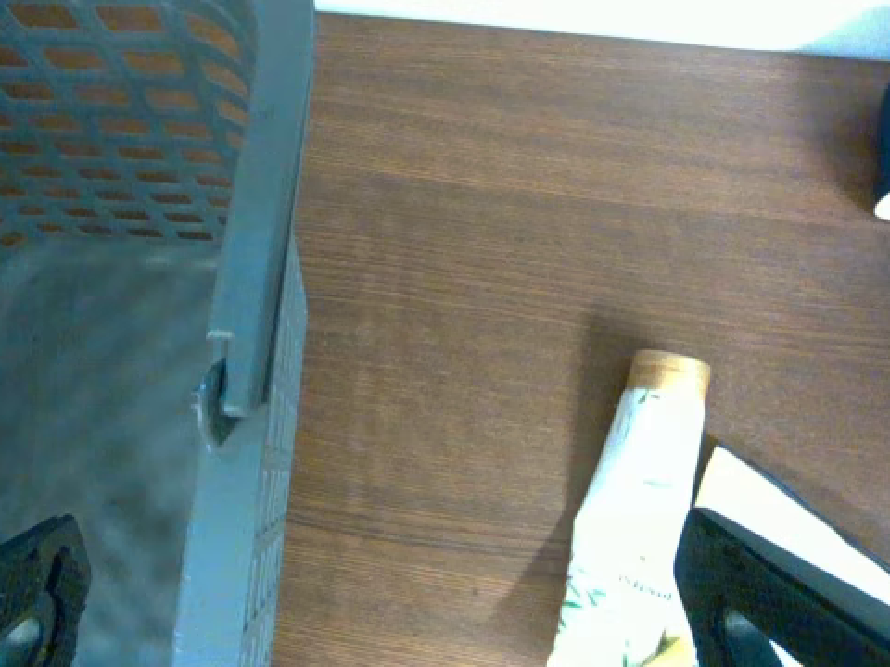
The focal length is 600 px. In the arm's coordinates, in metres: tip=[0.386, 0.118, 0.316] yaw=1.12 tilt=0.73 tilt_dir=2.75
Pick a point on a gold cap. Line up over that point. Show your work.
Gold cap: pixel (670, 371)
Where the gripper would land: (408, 512)
Error right in the image ~ 0.169 m
Error up in the image ~ 0.090 m
Image right, in the arm's axes = (cos(yaw), sin(yaw)) = (cos(1.12), sin(1.12)) = (0.436, 0.900)
Image up, in the arm's axes = (-sin(yaw), cos(yaw)) = (-0.900, 0.436)
Move = error right * image right + error up * image up = 0.169 * (0.436, 0.900) + 0.090 * (-0.900, 0.436) = (-0.007, 0.191) m
Target = tip + move = (0.386, 0.118) + (-0.007, 0.191) = (0.379, 0.309) m
Distance to move = sqrt((-0.007)**2 + 0.191**2) = 0.191 m
Lined up to begin with (within 0.02 m)? 0.191 >= 0.02, so no
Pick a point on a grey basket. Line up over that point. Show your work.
Grey basket: pixel (47, 306)
Where the gripper would land: (408, 512)
Error right in the image ~ -0.251 m
Error up in the image ~ 0.134 m
Image right, in the arm's axes = (cos(yaw), sin(yaw)) = (cos(1.12), sin(1.12)) = (0.436, 0.900)
Image up, in the arm's axes = (-sin(yaw), cos(yaw)) = (-0.900, 0.436)
Move = error right * image right + error up * image up = -0.251 * (0.436, 0.900) + 0.134 * (-0.900, 0.436) = (-0.230, -0.167) m
Target = tip + move = (0.386, 0.118) + (-0.230, -0.167) = (0.156, -0.049) m
Distance to move = sqrt((-0.230)**2 + (-0.167)**2) = 0.284 m
Lined up to begin with (within 0.02 m)? 0.284 >= 0.02, so no
